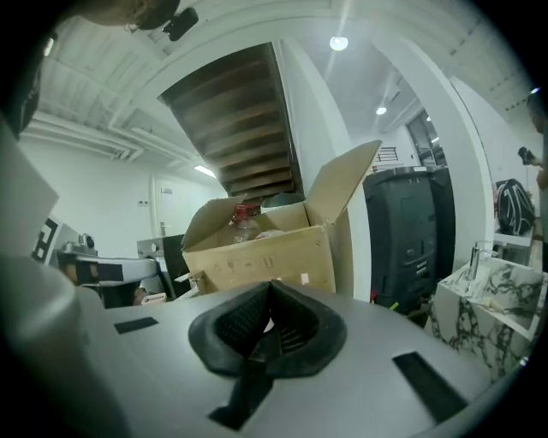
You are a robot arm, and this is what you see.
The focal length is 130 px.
**In terms of distance to the camera, which is greater: the spot at pixel 276,277 or the spot at pixel 260,190?
1) the spot at pixel 276,277
2) the spot at pixel 260,190**
2) the spot at pixel 260,190

**I need to know if the spot at pixel 301,180 is closer than 5100 mm to the camera.
1) Yes
2) No**
1) Yes

**How far is the spot at pixel 221,287 from where the picture was taken?
1) 794 mm
2) 406 mm**
2) 406 mm

**How much is the distance from the spot at pixel 276,277 to the spot at pixel 193,152?
1) 3907 mm
2) 5650 mm
3) 2702 mm**
3) 2702 mm

**Tell me which of the spot at pixel 296,211 and the spot at pixel 193,152 is more distant from the lens.
1) the spot at pixel 296,211
2) the spot at pixel 193,152**
2) the spot at pixel 193,152

**the depth at the spot at pixel 279,245?
1) 329 mm
2) 995 mm
3) 572 mm**
1) 329 mm

**Distance from the spot at pixel 221,287 to the spot at pixel 279,245?
1) 141 mm
2) 37 mm
3) 275 mm
4) 73 mm**
3) 275 mm

